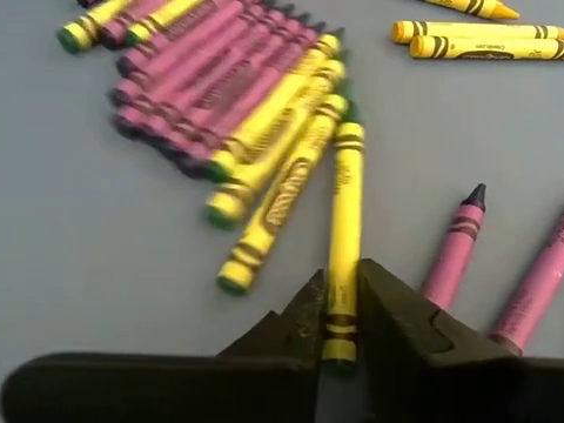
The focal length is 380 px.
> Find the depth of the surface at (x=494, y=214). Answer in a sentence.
It's 10.9 centimeters away.
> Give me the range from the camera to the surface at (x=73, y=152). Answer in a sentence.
The camera is 10.4 centimeters from the surface at (x=73, y=152).
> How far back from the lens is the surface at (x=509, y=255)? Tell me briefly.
Depth: 10.4 centimeters.
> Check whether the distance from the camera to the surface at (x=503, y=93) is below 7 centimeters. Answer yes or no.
No
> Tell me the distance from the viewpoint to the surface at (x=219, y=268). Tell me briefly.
9.4 centimeters or so.
